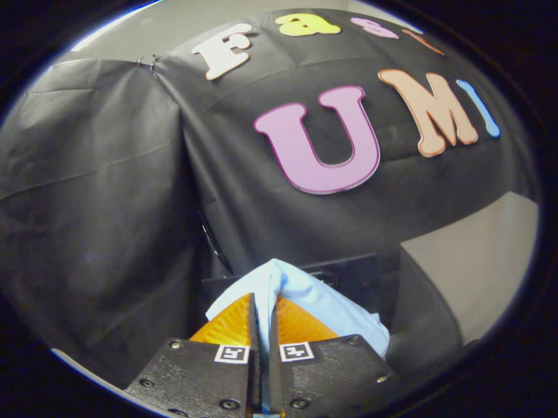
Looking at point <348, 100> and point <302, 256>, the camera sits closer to point <348, 100>.
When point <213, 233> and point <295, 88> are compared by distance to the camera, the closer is point <295, 88>.
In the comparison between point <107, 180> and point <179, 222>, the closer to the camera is point <107, 180>.
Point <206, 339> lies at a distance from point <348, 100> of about 53.3 centimeters.
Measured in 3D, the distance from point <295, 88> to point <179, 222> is 49.8 centimeters.
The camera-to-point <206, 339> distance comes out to 6.8 centimeters.
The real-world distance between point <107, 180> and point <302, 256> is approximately 54.1 centimeters.
